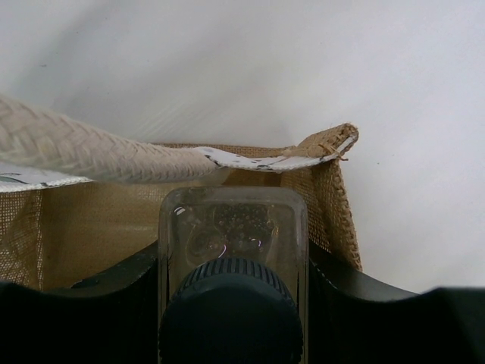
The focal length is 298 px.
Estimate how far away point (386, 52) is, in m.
0.24
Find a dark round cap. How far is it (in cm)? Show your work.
Position in the image: (231, 311)
Edge pixels: (166, 310), (297, 310)
Span in pixels = 297 - 166 = 131 px
True span ~ 3.4 cm
Distance = focal length * true span / span in pixels = 298 * 3.4 / 131 = 7.7 cm
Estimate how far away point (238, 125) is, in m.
0.25
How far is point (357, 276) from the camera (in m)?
0.08
